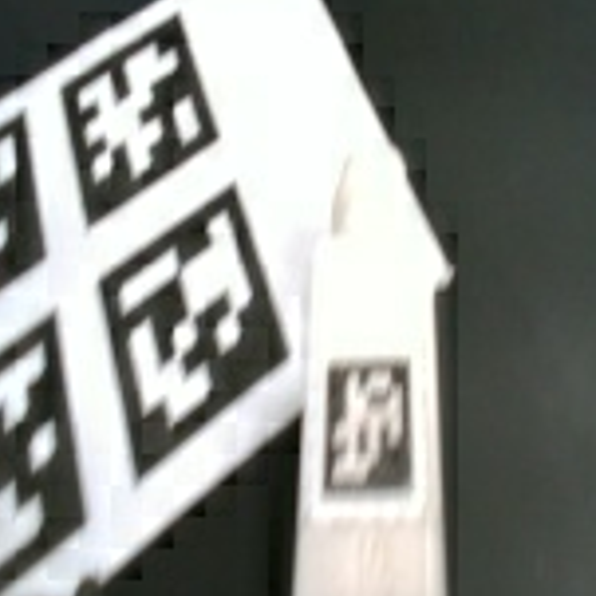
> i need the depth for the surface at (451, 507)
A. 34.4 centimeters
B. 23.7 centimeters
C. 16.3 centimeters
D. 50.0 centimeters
C
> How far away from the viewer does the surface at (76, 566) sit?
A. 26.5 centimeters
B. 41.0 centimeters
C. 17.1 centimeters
C
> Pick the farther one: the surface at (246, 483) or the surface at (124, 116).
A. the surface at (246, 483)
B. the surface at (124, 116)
B
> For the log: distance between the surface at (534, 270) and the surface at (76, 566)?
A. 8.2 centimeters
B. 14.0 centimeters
B
